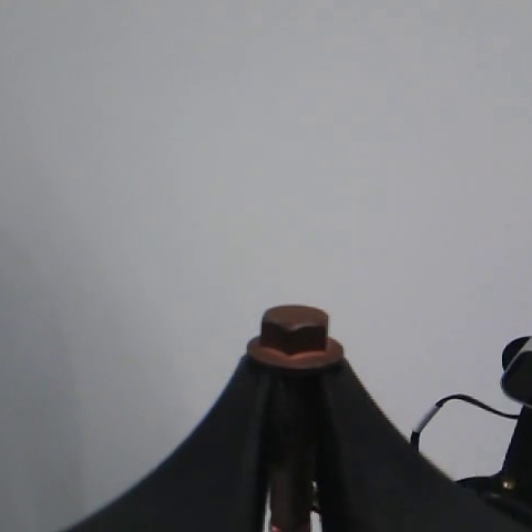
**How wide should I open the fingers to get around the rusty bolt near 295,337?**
Measured across, the rusty bolt near 295,337 comes to 1.4 cm.

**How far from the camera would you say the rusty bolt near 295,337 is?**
From the viewpoint of this photo, the rusty bolt near 295,337 is 10.9 cm away.

